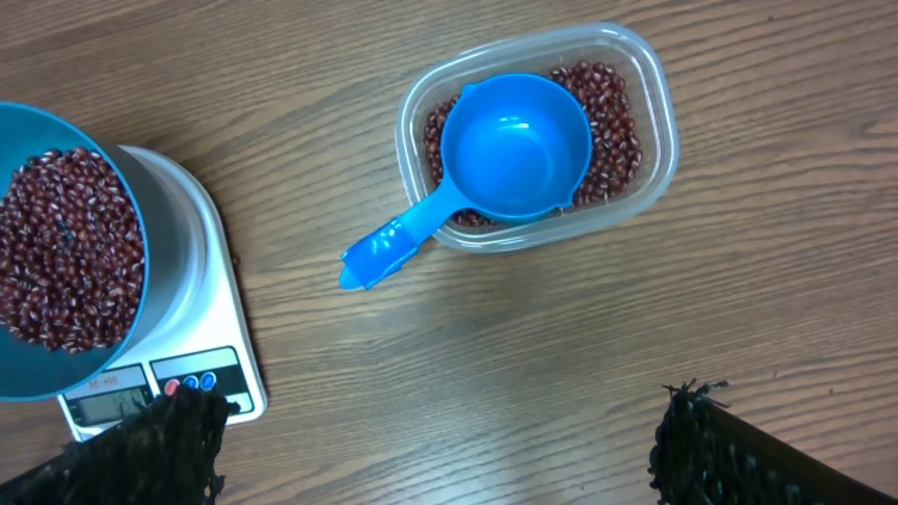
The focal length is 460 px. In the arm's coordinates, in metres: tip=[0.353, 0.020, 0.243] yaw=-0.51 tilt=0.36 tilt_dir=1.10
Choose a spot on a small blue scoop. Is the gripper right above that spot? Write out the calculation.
Small blue scoop: pixel (515, 147)
Spot straight below the gripper: (451, 273)
Error right in the image ≈ 0.043 m
Error up in the image ≈ 0.089 m
Image right, in the arm's axes = (cos(yaw), sin(yaw)) = (cos(-0.51), sin(-0.51)) = (0.873, -0.488)
Image up, in the arm's axes = (-sin(yaw), cos(yaw)) = (0.488, 0.873)
Move = error right × image right + error up × image up = 0.043 × (0.873, -0.488) + 0.089 × (0.488, 0.873) = (0.081, 0.057) m
Goal = tip + move = (0.353, 0.020) + (0.081, 0.057) = (0.434, 0.077) m
Distance to move = √(0.081² + 0.057²) = 0.099 m
Lined up (within 0.02 m)? 0.099 ≥ 0.02, so no
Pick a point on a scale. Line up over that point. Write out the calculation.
Scale: pixel (194, 351)
Spot straight below the gripper: (451, 273)
Error right in the image ≈ -0.190 m
Error up in the image ≈ -0.058 m
Image right, in the arm's axes = (cos(yaw), sin(yaw)) = (cos(-0.51), sin(-0.51)) = (0.873, -0.488)
Image up, in the arm's axes = (-sin(yaw), cos(yaw)) = (0.488, 0.873)
Move = error right × image right + error up × image up = -0.190 × (0.873, -0.488) + (-0.058) × (0.488, 0.873) = (-0.194, 0.042) m
Goal = tip + move = (0.353, 0.020) + (-0.194, 0.042) = (0.159, 0.062) m
Distance to move = √((-0.194)² + 0.042²) = 0.198 m
Lined up before moving (within 0.02 m)? 0.198 ≥ 0.02, so no
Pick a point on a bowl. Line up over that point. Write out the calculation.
Bowl: pixel (604, 42)
Spot straight below the gripper: (451, 273)
Error right in the image ≈ 0.088 m
Error up in the image ≈ 0.144 m
Image right, in the arm's axes = (cos(yaw), sin(yaw)) = (cos(-0.51), sin(-0.51)) = (0.873, -0.488)
Image up, in the arm's axes = (-sin(yaw), cos(yaw)) = (0.488, 0.873)
Move = error right × image right + error up × image up = 0.088 × (0.873, -0.488) + 0.144 × (0.488, 0.873) = (0.147, 0.083) m
Goal = tip + move = (0.353, 0.020) + (0.147, 0.083) = (0.500, 0.103) m
Distance to move = √(0.147² + 0.083²) = 0.169 m
Lined up before moving (within 0.02 m)? 0.169 ≥ 0.02, so no
